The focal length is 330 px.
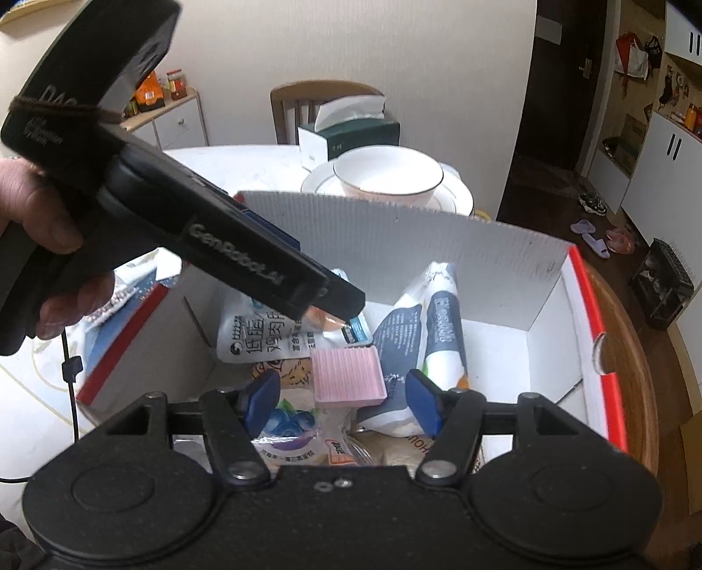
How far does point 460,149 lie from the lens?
1110 mm

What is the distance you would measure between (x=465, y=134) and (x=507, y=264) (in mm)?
1062

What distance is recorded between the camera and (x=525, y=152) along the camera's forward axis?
231.6 cm

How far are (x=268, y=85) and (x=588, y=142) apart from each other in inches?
103.50

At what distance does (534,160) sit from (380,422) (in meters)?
3.021

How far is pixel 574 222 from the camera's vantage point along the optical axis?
1.766 meters

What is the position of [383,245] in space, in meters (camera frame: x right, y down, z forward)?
(0.031, -0.045, 0.261)

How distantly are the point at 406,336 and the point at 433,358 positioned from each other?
53 mm

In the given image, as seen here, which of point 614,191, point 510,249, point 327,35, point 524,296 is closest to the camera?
point 510,249

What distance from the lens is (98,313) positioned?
28.7 centimetres

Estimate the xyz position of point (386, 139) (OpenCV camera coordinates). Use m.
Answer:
(0.068, -0.263, 0.488)

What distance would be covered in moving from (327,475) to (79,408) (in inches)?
6.05

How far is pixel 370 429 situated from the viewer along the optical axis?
0.191m

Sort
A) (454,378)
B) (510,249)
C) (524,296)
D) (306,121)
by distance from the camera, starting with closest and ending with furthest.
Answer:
1. (454,378)
2. (510,249)
3. (524,296)
4. (306,121)

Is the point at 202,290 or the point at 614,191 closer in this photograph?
the point at 202,290

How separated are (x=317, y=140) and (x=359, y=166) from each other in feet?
0.447

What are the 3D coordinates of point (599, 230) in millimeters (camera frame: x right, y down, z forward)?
(1744, -480, 1705)

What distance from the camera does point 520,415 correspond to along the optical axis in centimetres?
7.4

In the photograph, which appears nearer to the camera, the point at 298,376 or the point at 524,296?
the point at 298,376

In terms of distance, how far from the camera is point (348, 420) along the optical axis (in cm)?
19.6

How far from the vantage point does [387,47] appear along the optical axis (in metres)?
0.878

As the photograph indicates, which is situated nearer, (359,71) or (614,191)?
(359,71)

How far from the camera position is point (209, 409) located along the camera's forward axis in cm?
8.0
